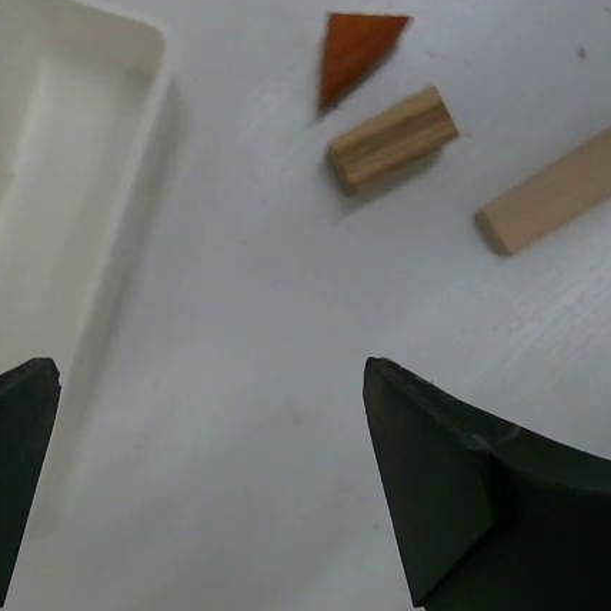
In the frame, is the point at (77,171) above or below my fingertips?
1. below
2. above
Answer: 2. above
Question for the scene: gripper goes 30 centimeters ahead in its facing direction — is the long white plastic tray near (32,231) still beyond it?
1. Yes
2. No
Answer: 2. No
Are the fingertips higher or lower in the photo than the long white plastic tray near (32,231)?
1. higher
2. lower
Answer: 2. lower
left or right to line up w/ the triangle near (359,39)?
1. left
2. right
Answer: 2. right
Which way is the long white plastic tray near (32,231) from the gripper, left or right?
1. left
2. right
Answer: 1. left
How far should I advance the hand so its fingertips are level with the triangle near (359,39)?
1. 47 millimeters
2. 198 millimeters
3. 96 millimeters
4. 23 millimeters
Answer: 2. 198 millimeters
